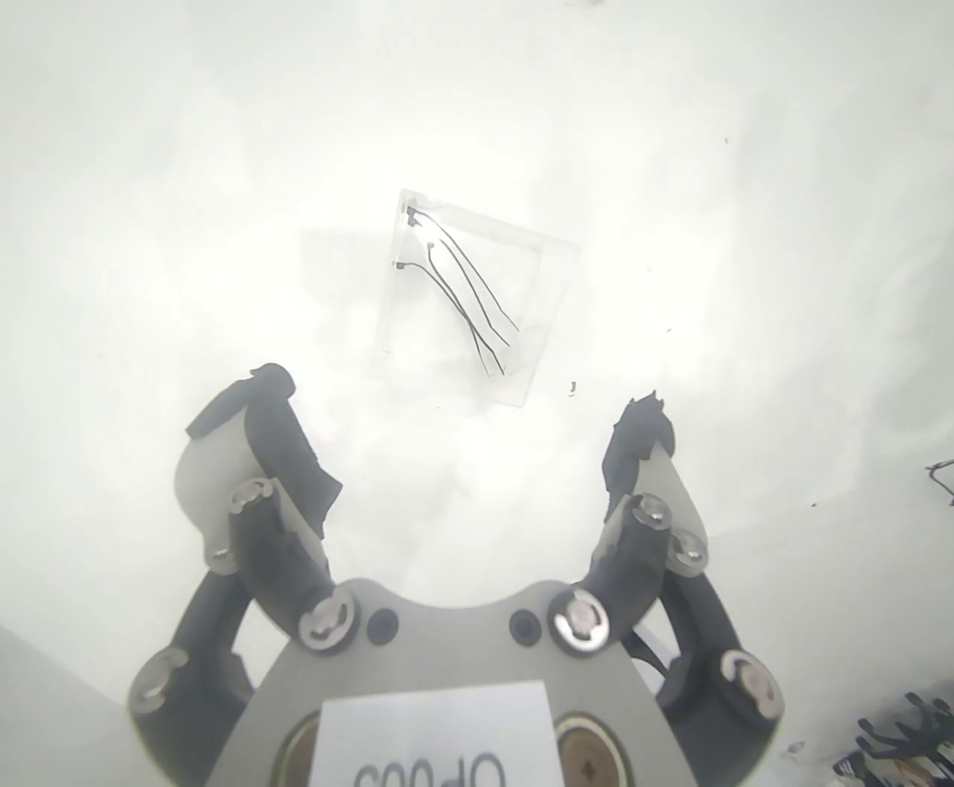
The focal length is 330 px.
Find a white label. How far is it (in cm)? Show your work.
Pixel: (481, 736)
Edge pixels: (318, 734), (554, 734)
Apparent size = 554 − 318 = 236 px
True size ≈ 3.4 cm
Distance = focal length × true size / apparent size = 330 × 3.4 / 236 = 4.8 cm
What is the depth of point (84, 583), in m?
0.257
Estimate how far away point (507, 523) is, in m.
0.286
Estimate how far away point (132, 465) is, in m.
0.227
